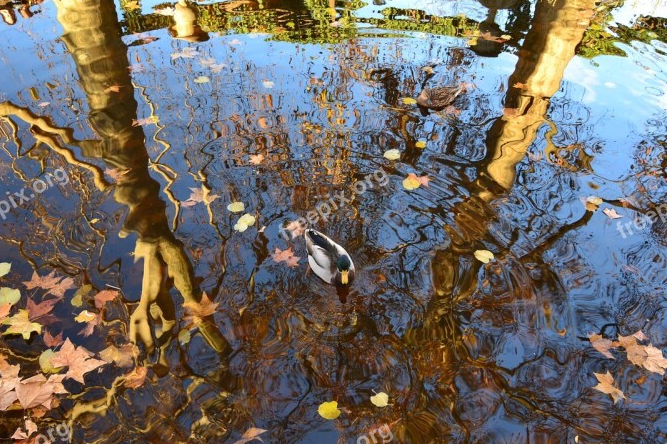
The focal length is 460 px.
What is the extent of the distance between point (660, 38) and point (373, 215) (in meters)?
6.59

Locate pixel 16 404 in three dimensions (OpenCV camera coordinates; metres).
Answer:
(-2.02, 1.17, 3.03)

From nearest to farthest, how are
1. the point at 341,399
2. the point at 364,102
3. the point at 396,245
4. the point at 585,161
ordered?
the point at 341,399 → the point at 396,245 → the point at 585,161 → the point at 364,102

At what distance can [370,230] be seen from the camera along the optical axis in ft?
13.7

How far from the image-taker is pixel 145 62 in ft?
21.8

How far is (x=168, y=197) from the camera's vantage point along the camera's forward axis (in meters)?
4.52

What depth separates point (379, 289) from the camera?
144 inches

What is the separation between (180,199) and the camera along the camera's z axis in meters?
4.49

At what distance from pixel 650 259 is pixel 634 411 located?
157 centimetres

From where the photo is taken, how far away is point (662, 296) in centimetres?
358

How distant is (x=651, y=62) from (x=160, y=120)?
22.9 ft

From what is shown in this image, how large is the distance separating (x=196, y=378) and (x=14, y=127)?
13.6ft

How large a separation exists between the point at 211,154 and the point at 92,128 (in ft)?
4.88

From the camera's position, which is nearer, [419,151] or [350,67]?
[419,151]

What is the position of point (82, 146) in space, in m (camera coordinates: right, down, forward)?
(-2.69, -0.81, 5.14)

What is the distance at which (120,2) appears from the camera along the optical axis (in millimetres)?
8282

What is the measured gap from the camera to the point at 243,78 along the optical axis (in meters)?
6.36

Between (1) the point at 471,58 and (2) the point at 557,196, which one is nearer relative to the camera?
(2) the point at 557,196

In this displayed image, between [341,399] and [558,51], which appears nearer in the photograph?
[341,399]

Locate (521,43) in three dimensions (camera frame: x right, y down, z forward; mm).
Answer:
(2935, -2780, 7145)

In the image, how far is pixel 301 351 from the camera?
3.24 meters

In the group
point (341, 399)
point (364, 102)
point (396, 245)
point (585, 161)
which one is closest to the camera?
point (341, 399)

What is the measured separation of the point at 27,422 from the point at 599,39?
870cm
